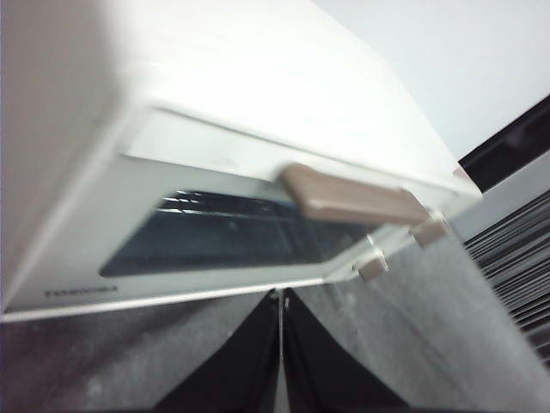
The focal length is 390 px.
Would the tool's pointing direction hit within 2.9cm of the steamer at (258, 111)?
Answer:
no
How far ahead of the fingertips is the steamer at (258, 111), measured along the gripper's pointing direction? Reply in plain English.
Answer:
Around 5cm forward.
